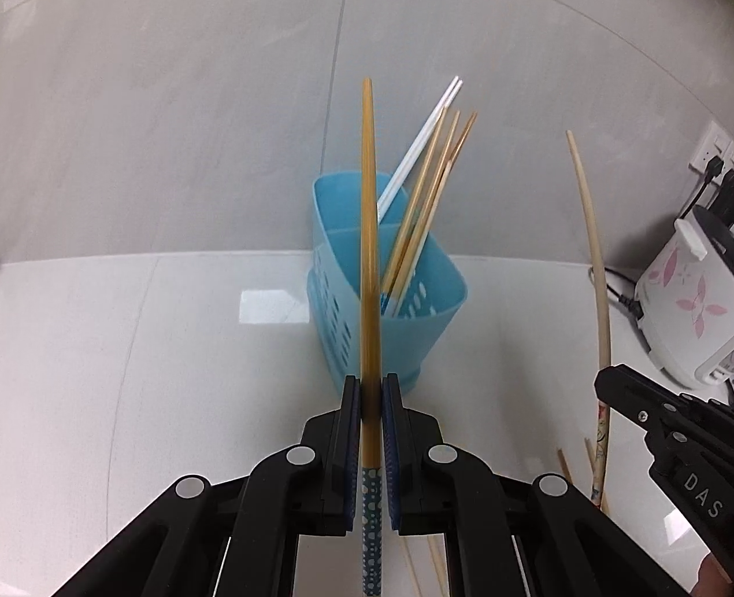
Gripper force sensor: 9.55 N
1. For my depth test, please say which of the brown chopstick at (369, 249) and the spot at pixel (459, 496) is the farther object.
the brown chopstick at (369, 249)
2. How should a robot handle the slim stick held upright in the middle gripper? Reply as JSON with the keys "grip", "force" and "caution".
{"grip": "pinch it firmly across its thin shaft", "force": "light to moderate", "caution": "keep it upright and avoid bending it or knocking the holder"}
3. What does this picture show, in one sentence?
Black gripper jaws hold a chopstick near a light blue holder containing more chopsticks, with another gripper holding a chopstick on the right and a white appliance with pink floral decoration behind it.
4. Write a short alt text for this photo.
A black gripper holds a chopstick upright in front of a blue utensil holder on a white surface.
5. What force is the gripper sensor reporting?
9.55 N
